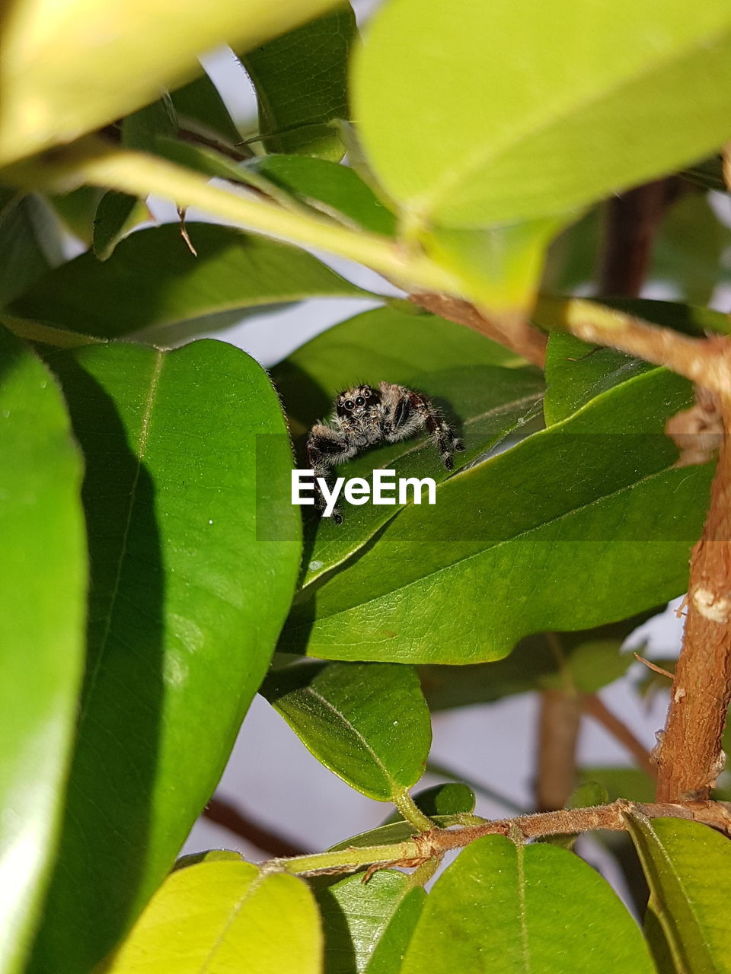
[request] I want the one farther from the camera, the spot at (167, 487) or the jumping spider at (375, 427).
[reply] The jumping spider at (375, 427).
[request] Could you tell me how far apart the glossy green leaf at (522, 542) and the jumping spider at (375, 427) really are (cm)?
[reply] ~2.4 centimeters.
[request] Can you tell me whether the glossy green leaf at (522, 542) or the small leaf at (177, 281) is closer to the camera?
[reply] The glossy green leaf.
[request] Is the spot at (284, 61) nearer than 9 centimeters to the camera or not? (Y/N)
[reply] N.
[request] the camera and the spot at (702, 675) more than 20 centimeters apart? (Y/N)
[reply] N.
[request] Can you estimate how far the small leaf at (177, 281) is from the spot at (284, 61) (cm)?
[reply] ~3.2 centimeters.
